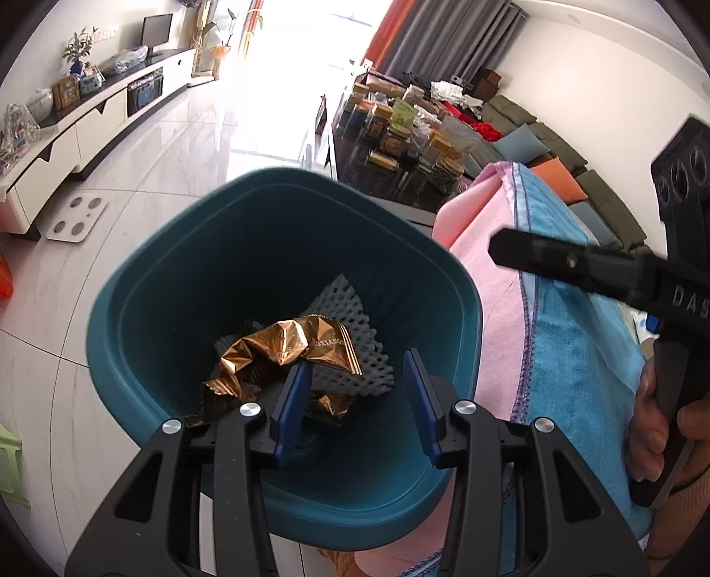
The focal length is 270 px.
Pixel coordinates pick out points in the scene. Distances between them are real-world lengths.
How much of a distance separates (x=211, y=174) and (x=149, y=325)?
1.255 metres

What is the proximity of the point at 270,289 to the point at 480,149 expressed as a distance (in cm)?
194.5

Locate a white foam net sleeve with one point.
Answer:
(350, 319)

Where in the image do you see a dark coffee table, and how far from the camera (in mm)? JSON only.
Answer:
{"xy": [353, 164], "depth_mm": 758}

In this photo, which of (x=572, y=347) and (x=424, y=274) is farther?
(x=424, y=274)

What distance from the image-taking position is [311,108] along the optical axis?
1961 mm

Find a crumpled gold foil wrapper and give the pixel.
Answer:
(284,346)

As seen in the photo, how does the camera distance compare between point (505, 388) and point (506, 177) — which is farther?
point (506, 177)

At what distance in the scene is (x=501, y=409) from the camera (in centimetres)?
10.0

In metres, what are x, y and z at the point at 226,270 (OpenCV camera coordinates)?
(-0.092, -0.012, 0.178)

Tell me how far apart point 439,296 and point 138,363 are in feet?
0.634

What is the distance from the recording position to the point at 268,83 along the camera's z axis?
2.119 metres

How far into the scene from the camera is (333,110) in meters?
1.084

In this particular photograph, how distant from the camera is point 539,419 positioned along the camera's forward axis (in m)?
0.062

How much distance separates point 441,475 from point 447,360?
8.1cm

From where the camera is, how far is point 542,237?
8.4 centimetres

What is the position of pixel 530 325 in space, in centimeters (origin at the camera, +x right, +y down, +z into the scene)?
(8.7, 1.9, 11.6)

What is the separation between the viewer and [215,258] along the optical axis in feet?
0.522

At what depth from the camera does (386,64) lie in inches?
95.52

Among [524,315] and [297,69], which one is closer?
[524,315]

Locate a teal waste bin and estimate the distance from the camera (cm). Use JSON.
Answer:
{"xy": [146, 310], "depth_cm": 11.0}
